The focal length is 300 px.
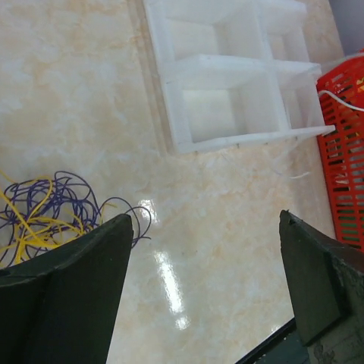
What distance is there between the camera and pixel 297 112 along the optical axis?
0.61 m

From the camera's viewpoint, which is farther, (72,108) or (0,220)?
(72,108)

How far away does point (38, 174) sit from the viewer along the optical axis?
368 mm

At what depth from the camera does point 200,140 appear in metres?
0.48

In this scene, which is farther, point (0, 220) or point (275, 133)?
point (275, 133)

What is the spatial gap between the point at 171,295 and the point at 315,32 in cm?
68.6

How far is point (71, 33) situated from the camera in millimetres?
411

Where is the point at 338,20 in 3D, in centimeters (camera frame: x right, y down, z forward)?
(43.2, -44.8, 78.2)

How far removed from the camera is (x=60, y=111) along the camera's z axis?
0.39m

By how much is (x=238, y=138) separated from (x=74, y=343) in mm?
375

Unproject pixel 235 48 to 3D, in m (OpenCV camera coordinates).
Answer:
(0.096, -0.239, 0.521)

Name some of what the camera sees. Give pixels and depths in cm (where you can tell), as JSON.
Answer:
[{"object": "table", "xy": [71, 92], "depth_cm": 40.0}, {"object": "cables", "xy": [39, 215]}]

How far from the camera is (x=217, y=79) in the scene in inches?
18.33

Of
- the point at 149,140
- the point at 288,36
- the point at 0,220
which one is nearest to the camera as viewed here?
the point at 0,220

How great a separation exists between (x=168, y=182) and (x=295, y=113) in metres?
0.34

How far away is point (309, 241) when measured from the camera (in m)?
0.10

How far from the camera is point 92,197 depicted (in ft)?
1.29

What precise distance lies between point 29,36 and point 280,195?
0.47 m
